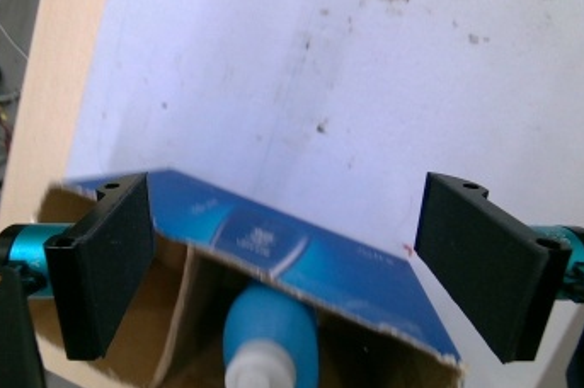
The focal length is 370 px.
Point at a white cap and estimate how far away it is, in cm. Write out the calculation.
Position in the image: (259, 370)
Edge pixels: (229, 365), (293, 365)
Size in pixels = 293 - 229 = 64 px
True size ≈ 3.1 cm
Depth = focal length * true size / size in pixels = 370 * 3.1 / 64 = 17.9 cm
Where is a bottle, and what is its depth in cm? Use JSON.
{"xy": [269, 329], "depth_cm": 19.2}
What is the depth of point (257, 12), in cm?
33.8
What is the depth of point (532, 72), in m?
0.299
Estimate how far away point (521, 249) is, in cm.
7.1
